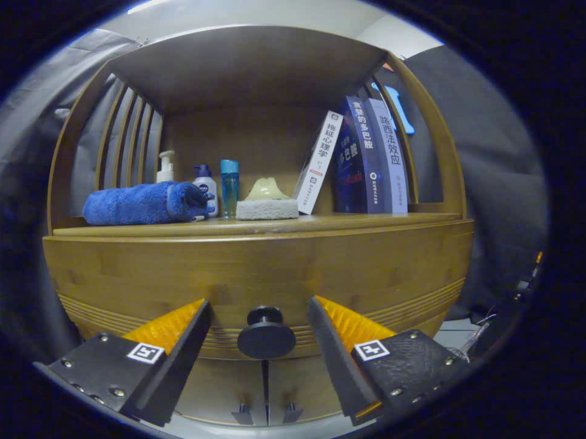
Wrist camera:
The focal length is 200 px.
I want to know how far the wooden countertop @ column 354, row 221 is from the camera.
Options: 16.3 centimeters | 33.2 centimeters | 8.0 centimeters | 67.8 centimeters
16.3 centimeters
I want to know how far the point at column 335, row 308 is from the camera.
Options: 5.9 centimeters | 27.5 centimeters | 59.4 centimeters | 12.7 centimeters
12.7 centimeters
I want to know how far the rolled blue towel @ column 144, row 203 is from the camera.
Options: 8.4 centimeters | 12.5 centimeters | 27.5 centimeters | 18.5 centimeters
18.5 centimeters
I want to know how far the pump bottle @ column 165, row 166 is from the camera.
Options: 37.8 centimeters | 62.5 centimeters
37.8 centimeters
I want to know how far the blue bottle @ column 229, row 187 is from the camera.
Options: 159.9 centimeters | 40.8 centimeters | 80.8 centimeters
40.8 centimeters
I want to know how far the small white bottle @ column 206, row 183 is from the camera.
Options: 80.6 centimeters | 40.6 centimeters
40.6 centimeters
